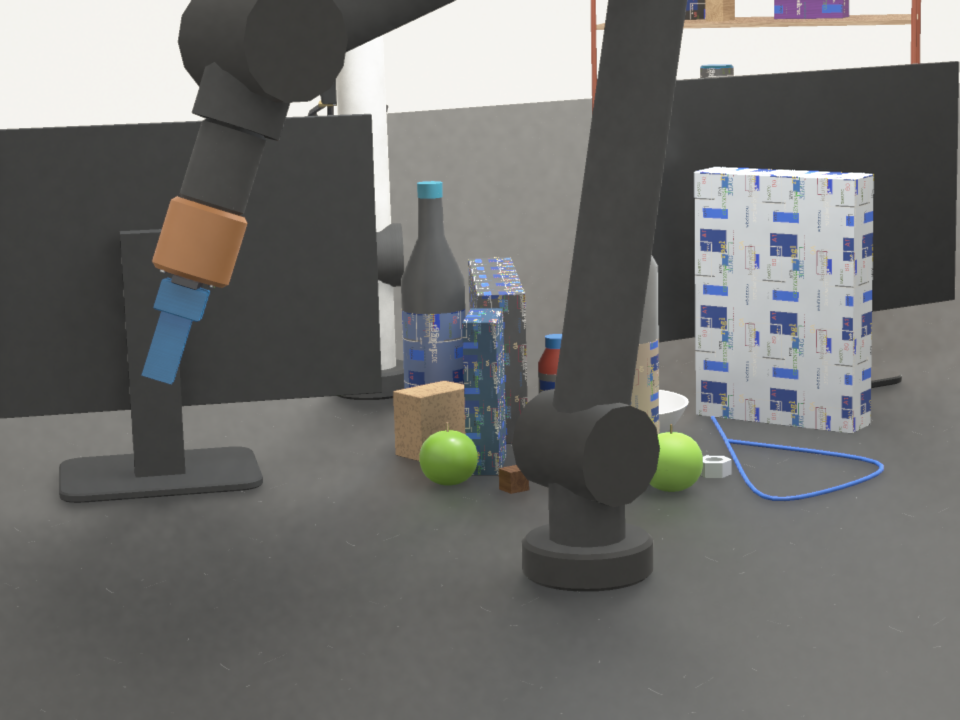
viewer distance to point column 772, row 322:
244 cm
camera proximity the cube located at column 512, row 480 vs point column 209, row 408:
The cube located at column 512, row 480
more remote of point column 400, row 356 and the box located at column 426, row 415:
Point column 400, row 356
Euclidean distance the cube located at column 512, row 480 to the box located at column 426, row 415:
18 cm
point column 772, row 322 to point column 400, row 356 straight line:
68 cm
